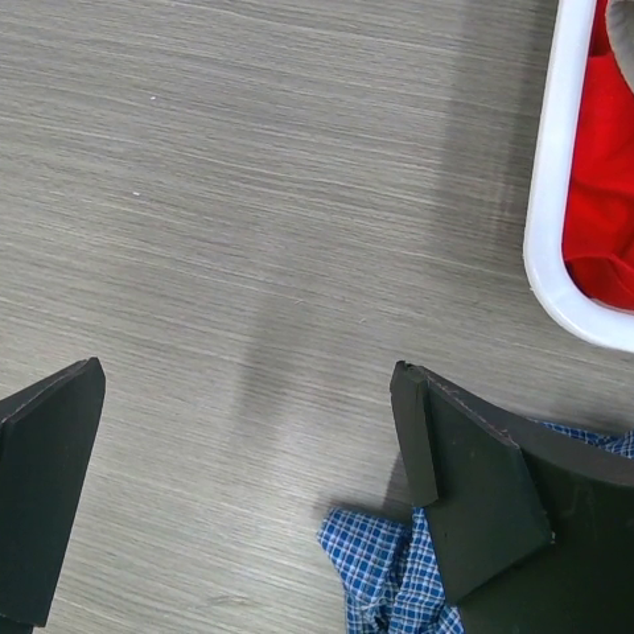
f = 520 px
- The cloth at (382, 558) sits on which side of the fingers, left or right?
- right
- Tell me how far into the scene the cloth at (382, 558) sits, measured from the camera. Use inches.
- 10.4 inches
